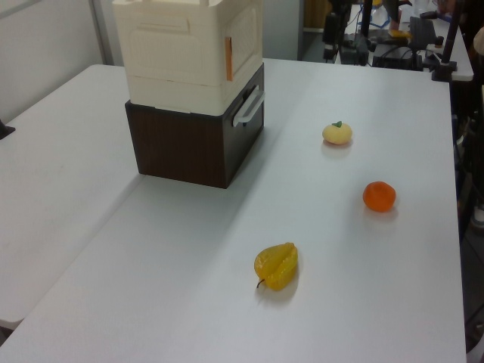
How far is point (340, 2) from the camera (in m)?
0.946
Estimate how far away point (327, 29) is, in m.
0.954
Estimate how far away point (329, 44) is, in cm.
98.5
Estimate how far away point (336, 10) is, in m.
0.958
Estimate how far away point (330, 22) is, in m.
0.945
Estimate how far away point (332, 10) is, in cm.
96.0
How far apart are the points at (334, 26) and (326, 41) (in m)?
0.035
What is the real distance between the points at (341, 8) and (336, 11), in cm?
1.1
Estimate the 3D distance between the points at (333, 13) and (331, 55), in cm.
9.0
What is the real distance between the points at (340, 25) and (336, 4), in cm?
4.6
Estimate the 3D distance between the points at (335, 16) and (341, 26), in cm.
4.3
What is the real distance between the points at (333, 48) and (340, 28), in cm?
4.4
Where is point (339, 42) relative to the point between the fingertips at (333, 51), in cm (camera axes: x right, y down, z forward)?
2.0, -2.8, 2.8
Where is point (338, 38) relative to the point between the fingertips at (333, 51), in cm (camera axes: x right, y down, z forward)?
1.7, -3.5, 2.4
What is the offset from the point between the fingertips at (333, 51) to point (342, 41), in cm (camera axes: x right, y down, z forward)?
2.6, -3.0, 2.4
